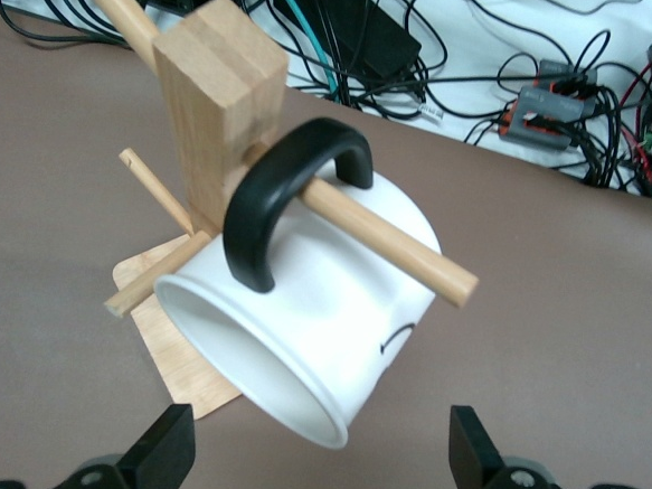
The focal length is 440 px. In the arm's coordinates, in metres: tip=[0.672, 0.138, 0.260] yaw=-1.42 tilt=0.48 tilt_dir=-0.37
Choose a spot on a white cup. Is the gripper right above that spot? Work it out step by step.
White cup: at (306, 347)
Where the gripper would land: (316, 428)
Offset right in the picture ≈ -0.011 m
Offset up in the picture ≈ 0.025 m
Picture right, in the arm's axes = (cos(yaw), sin(yaw)) = (cos(-1.42), sin(-1.42)) = (0.150, -0.989)
Picture up, in the arm's axes = (-sin(yaw), cos(yaw)) = (0.989, 0.150)
Move = offset right × picture right + offset up × picture up = -0.011 × (0.150, -0.989) + 0.025 × (0.989, 0.150) = (0.023, 0.015) m
Target = tip + move = (0.672, 0.138) + (0.023, 0.015) = (0.695, 0.153) m
Distance to move = √(0.023² + 0.015²) = 0.027 m
Lined up (within 0.02 m)? 0.027 ≥ 0.02, so no
